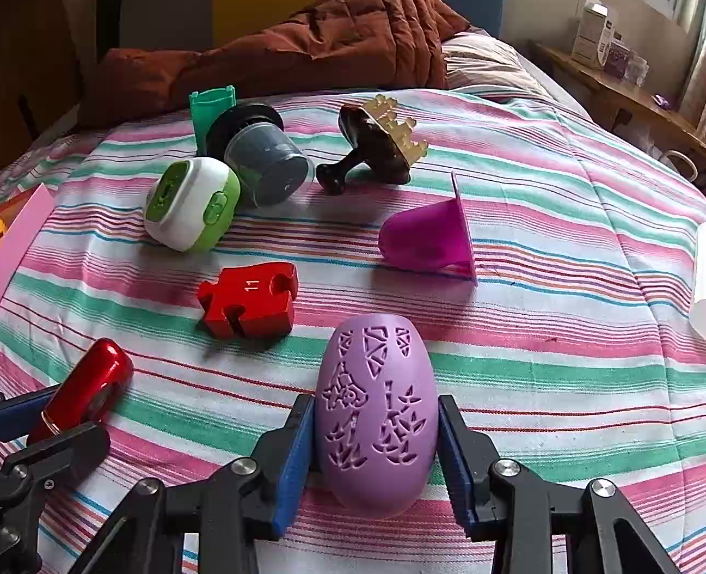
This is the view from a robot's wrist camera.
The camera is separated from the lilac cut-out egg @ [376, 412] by 0.097 m.
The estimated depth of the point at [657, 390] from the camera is 0.119 m.
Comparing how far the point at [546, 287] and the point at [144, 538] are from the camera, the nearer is the point at [144, 538].
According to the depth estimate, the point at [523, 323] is 0.152 m from the camera.
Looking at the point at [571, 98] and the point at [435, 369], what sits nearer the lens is the point at [435, 369].
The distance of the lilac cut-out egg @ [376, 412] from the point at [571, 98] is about 0.642 m.
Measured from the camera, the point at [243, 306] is 0.141 m away.
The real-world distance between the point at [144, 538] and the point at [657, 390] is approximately 0.225 m.
